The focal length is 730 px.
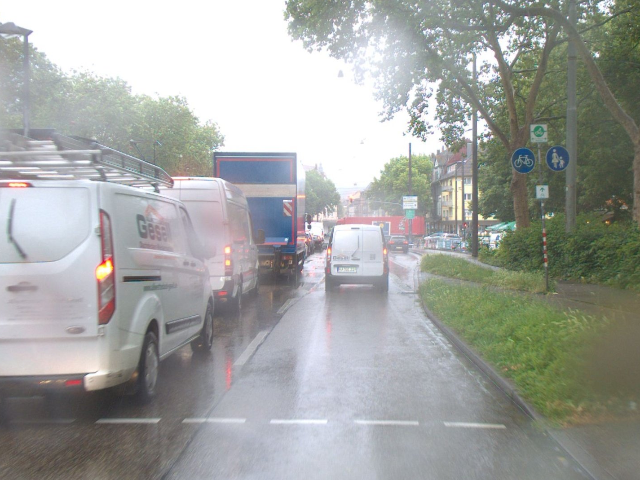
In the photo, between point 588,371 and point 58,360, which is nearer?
point 58,360

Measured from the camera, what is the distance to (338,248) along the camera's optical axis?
19229 mm

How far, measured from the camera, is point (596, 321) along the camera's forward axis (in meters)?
8.41

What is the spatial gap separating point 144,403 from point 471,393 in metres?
3.11

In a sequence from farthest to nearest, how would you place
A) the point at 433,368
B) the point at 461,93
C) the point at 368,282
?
the point at 461,93
the point at 368,282
the point at 433,368

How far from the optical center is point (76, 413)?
5.85 metres

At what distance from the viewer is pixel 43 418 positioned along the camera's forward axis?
18.6ft

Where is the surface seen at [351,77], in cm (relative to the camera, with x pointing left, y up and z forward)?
(-96, 466, 2184)

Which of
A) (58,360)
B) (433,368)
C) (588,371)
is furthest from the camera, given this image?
(433,368)

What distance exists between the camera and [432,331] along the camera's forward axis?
11.7 m

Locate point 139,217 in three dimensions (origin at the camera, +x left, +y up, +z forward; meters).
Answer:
(1.63, 0.19, 6.69)

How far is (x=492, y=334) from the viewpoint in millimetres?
9424

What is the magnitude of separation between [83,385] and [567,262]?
19.4 m

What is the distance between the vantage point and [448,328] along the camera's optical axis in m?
11.6

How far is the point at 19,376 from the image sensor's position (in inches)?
231

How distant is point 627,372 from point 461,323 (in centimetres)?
444

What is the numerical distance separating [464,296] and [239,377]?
175 inches

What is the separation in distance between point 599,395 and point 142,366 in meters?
3.93

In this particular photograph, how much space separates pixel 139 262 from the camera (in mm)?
6524

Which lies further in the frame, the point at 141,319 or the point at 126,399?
the point at 141,319

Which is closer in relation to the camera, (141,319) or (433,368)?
(141,319)

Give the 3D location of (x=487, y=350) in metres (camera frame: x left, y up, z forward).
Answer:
(-2.10, -1.32, 9.02)

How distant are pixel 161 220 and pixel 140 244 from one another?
3.06 ft
